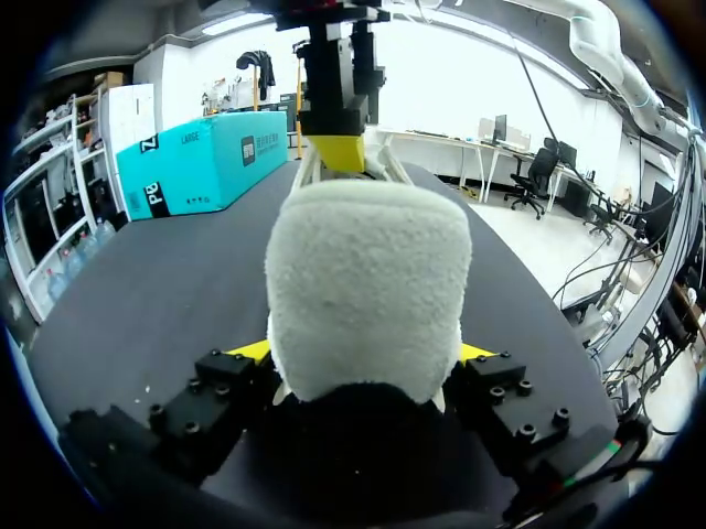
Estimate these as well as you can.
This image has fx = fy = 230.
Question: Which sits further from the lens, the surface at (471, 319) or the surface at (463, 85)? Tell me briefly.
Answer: the surface at (463, 85)

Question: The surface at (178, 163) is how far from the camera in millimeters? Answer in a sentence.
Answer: I'd estimate 267 millimetres.

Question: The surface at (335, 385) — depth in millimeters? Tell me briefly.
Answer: Maybe 65 millimetres.

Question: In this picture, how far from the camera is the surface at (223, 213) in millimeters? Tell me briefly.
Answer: 319 millimetres or so.

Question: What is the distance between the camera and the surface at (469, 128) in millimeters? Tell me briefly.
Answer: About 2660 millimetres from the camera.

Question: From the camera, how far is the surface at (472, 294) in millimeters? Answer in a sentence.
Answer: The camera is 185 millimetres from the surface at (472, 294).

